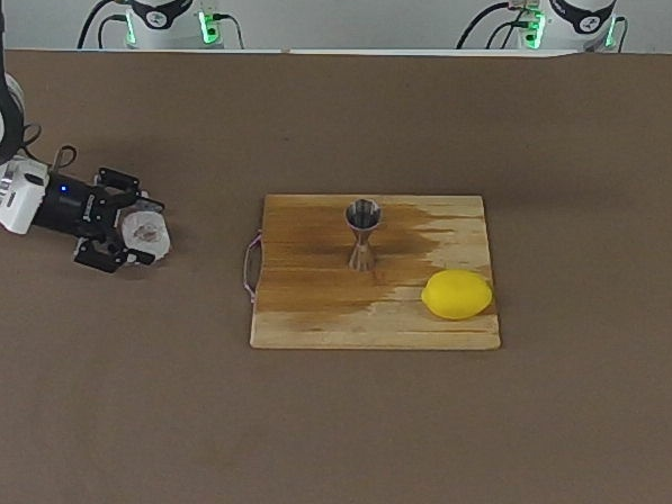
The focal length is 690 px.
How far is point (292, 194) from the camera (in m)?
1.05
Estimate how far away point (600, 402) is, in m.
0.88
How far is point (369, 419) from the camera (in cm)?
86.2
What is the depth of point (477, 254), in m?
0.99
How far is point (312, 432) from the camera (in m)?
0.85
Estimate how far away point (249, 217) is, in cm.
103.6
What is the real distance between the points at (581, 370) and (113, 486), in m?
0.60
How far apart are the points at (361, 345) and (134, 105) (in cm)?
57.9
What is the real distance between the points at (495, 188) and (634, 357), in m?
0.31
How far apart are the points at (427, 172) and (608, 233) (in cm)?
28.6
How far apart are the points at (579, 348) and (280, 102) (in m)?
0.61
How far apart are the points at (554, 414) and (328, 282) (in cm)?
33.7
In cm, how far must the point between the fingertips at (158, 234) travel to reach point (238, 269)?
12.8
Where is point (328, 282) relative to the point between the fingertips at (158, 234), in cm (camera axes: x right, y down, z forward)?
24.7, 6.4, -4.2
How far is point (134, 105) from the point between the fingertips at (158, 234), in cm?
28.4
